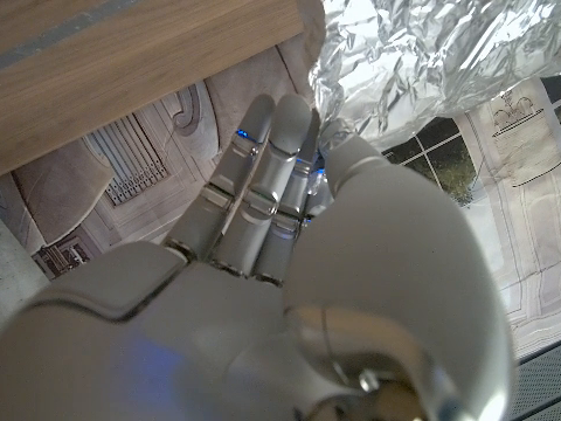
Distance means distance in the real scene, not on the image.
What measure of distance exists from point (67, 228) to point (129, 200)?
127mm

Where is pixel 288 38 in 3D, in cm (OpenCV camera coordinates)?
(1.5, -30.3, 50.7)

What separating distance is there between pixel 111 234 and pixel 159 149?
0.199 meters

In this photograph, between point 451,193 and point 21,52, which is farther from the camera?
point 451,193

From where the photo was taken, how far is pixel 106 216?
1.795 feet

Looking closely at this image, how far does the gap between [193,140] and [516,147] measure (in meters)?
0.649

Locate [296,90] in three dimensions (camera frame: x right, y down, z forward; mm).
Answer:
(32, -221, 528)

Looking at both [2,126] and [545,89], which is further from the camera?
[545,89]

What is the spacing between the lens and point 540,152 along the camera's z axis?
0.520 metres

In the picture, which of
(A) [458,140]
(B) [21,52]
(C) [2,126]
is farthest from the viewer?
(A) [458,140]

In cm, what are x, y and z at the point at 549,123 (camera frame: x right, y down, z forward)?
(53.8, -16.0, 51.9)

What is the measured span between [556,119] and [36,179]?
1.029m

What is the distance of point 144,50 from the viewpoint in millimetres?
335

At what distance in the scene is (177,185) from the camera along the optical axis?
552mm

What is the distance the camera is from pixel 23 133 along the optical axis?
392mm

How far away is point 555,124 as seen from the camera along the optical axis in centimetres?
52.0

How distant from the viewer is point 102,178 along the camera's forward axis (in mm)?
532

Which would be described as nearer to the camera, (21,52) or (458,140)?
(21,52)

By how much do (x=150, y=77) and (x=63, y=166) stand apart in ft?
0.878

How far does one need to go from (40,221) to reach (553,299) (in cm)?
113.5

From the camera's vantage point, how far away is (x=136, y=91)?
1.409 feet

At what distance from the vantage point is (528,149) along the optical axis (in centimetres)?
51.9

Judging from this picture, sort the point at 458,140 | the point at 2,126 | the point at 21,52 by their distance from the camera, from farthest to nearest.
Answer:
the point at 458,140
the point at 2,126
the point at 21,52
